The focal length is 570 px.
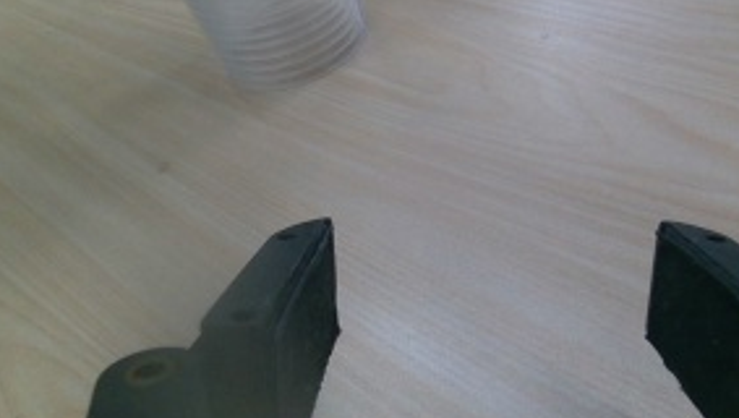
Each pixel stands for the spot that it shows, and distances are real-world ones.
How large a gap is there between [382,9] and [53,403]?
205mm

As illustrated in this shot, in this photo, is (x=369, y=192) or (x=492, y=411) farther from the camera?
(x=369, y=192)

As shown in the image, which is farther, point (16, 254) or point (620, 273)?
point (16, 254)

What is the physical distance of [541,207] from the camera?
0.561ft

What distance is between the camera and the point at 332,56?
248 millimetres

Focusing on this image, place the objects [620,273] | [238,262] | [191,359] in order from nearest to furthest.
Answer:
[191,359] < [620,273] < [238,262]

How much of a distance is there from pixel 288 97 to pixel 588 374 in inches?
6.59

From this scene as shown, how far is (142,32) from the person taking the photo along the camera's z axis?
323 mm

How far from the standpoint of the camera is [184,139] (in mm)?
248

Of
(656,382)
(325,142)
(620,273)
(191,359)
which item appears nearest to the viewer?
(191,359)

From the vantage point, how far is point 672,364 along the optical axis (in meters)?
0.090

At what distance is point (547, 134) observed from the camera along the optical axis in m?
0.190

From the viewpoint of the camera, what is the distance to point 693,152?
166mm

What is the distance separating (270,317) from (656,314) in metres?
0.069

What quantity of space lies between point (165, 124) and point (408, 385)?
0.170m

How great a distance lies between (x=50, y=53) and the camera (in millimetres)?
337

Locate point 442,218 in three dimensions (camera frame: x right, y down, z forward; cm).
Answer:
(2.4, 0.3, 18.0)

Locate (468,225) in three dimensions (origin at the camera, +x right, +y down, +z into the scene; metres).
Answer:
(0.031, 0.005, 0.175)

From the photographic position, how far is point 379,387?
0.149m

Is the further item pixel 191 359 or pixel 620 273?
pixel 620 273

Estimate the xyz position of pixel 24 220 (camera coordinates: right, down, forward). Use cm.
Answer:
(-13.5, 0.5, 24.2)

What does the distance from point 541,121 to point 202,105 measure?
14.9 cm

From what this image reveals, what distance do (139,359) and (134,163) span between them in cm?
19.2
